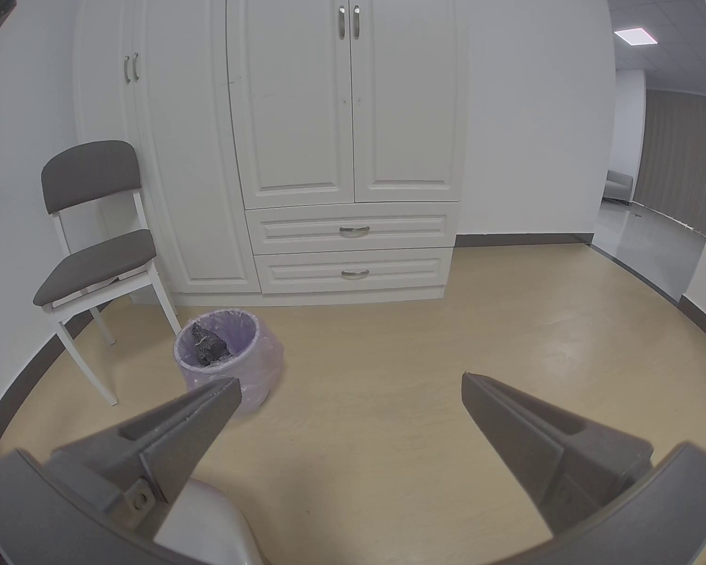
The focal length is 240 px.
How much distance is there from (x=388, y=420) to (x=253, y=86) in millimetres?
1071

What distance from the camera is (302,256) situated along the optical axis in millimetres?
920

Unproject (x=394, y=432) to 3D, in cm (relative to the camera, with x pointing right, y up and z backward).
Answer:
(11.1, -39.6, -58.9)

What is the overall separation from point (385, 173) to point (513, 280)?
95.2 centimetres

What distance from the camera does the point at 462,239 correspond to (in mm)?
1512

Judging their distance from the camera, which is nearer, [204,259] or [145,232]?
[145,232]

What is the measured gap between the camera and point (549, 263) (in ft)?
4.392

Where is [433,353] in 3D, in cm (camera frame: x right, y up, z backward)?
(28.0, -24.9, -81.7)

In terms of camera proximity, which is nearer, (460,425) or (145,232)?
(460,425)

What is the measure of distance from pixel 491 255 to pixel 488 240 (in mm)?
142

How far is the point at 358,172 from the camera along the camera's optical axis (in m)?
0.765

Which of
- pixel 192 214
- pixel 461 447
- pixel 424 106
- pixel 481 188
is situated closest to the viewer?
pixel 461 447

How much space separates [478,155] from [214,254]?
1498mm

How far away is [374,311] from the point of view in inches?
40.59

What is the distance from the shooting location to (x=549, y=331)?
0.852 m

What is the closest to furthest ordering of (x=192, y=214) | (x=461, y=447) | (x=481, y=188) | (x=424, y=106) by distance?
(x=461, y=447) < (x=424, y=106) < (x=192, y=214) < (x=481, y=188)

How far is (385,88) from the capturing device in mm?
617

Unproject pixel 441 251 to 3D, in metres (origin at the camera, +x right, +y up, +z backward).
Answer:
(0.356, 0.122, -0.938)

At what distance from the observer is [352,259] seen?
938 millimetres

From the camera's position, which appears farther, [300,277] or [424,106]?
[300,277]

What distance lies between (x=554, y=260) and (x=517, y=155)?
2.450 feet

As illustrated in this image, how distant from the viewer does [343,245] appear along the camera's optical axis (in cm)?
90.5

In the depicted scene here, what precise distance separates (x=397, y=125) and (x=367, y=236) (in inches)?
15.81
